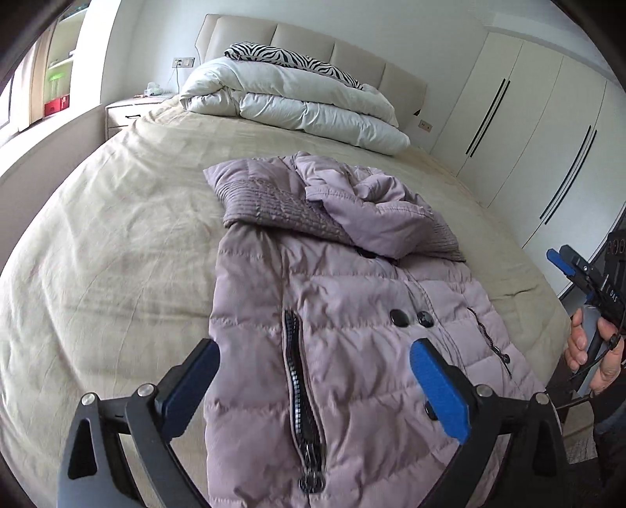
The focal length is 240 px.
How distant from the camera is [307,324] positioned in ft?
0.66

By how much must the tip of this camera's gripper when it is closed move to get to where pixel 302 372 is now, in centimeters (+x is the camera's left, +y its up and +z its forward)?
(0.7, -4.3, 3.9)

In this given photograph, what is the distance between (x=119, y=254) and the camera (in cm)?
19.4

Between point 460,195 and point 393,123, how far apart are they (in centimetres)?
43.5

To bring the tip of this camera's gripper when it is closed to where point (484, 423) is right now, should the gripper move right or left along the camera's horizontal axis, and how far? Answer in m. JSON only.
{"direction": "right", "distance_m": 0.052}

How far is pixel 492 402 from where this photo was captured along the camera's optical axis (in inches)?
2.12

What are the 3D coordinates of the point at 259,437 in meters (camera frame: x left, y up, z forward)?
(0.034, -0.107, 0.123)

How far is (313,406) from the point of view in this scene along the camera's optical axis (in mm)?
150

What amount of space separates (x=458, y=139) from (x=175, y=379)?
244.6cm

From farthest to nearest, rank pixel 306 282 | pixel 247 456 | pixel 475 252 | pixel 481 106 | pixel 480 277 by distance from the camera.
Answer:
pixel 481 106
pixel 475 252
pixel 480 277
pixel 306 282
pixel 247 456

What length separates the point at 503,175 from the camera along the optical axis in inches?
51.52

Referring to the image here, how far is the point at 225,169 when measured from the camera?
310 mm

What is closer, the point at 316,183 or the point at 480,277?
the point at 316,183

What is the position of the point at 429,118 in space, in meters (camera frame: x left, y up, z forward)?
(-1.088, 1.409, 1.717)

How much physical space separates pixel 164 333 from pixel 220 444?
99 mm

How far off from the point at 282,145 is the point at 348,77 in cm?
46.4

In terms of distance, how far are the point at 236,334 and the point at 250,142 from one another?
53.3 centimetres

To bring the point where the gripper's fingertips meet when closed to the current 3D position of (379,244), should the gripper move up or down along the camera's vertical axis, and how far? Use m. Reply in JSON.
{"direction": "up", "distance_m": 0.066}

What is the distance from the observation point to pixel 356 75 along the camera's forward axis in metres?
1.28

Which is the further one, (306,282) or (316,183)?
(316,183)

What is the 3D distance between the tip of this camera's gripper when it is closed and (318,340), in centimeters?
6.5

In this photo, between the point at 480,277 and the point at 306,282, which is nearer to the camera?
the point at 306,282

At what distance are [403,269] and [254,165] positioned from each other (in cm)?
26.2

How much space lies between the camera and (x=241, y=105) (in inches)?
25.69

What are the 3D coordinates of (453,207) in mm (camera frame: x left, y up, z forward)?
(-498, 220, 724)

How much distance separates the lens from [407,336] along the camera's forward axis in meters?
0.23

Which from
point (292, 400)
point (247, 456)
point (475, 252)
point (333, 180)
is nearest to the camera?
point (247, 456)
